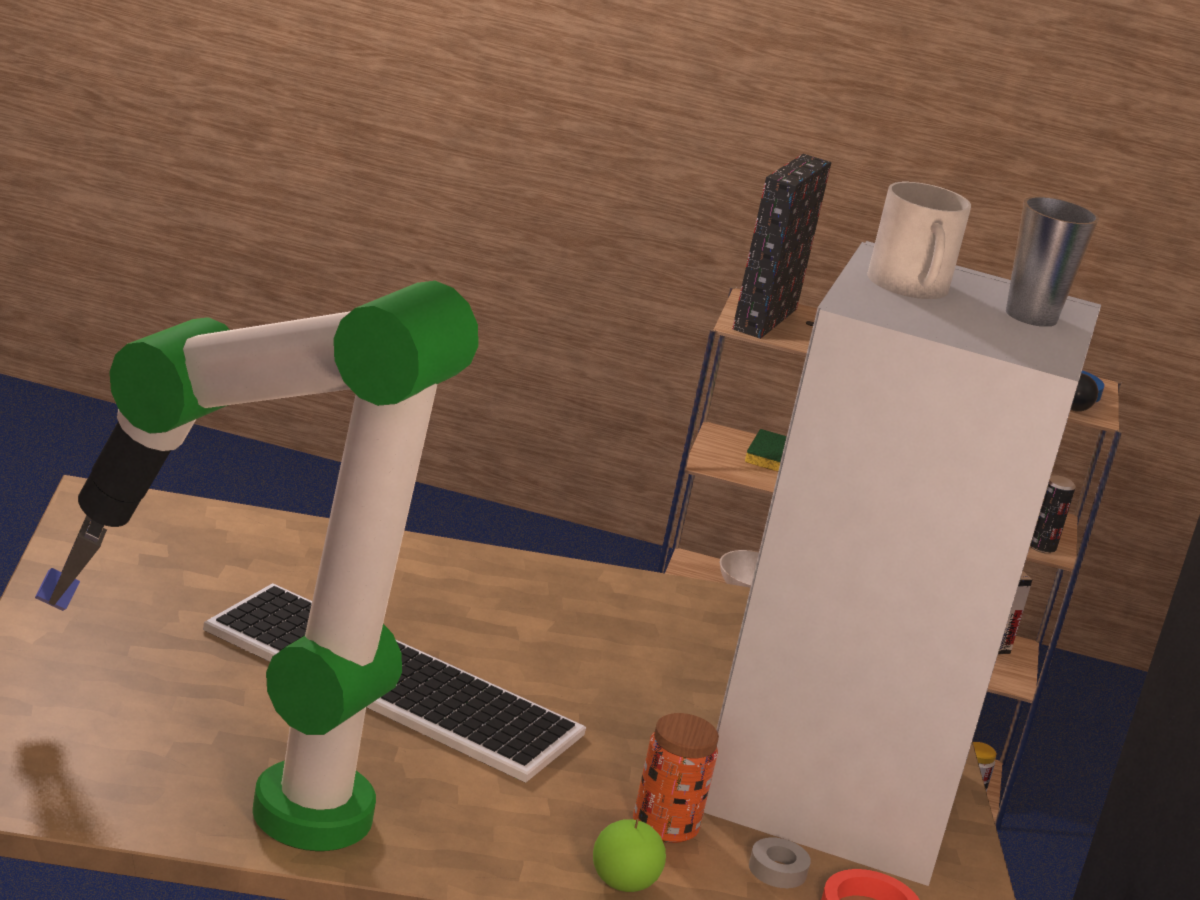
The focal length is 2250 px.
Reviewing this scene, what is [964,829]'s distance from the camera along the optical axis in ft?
8.144

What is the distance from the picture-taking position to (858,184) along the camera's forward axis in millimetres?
4607

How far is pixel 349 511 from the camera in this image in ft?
6.869

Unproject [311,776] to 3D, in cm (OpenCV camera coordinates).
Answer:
(-28.4, 32.2, 221.8)

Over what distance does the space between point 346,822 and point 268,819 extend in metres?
0.077

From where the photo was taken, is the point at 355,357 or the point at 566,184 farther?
the point at 566,184

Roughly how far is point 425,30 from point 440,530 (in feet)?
3.499

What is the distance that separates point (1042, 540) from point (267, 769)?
2062mm

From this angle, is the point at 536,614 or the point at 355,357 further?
the point at 536,614

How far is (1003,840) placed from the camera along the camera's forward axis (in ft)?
13.686

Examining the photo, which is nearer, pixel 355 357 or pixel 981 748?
pixel 355 357

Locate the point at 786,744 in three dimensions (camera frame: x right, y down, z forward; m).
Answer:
(0.196, 0.309, 2.359)

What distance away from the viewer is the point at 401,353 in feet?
6.540

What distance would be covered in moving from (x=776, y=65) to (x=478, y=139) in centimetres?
65.3

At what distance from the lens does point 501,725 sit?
247.0 centimetres

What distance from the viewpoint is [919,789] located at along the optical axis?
2.332m

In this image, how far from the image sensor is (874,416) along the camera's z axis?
2.200 metres
